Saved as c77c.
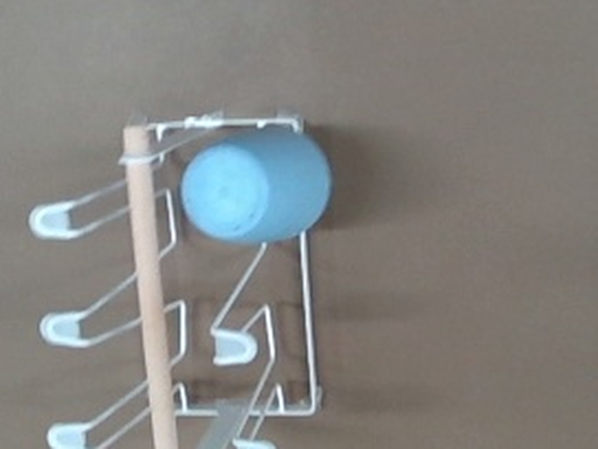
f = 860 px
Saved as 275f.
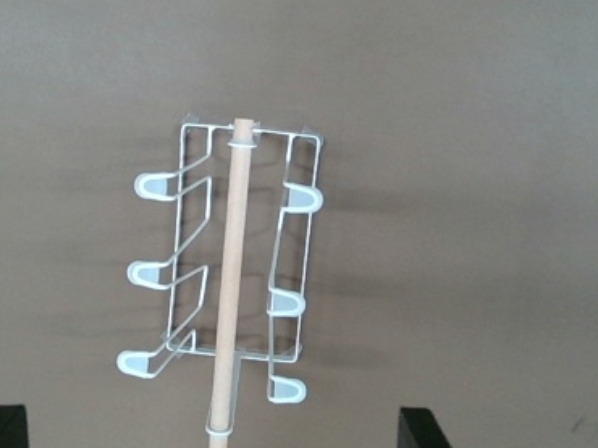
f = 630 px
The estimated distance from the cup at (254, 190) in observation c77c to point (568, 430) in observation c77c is 33.4 cm.
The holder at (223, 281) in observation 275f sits 44.7 cm from the camera.
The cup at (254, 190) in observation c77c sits 48.0 cm from the camera.
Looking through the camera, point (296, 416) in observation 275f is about 65.9 cm away.
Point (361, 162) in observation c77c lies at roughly 63.0 cm from the camera.
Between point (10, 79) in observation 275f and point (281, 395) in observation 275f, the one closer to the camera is point (281, 395) in observation 275f.
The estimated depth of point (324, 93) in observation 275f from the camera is 59.9 cm.
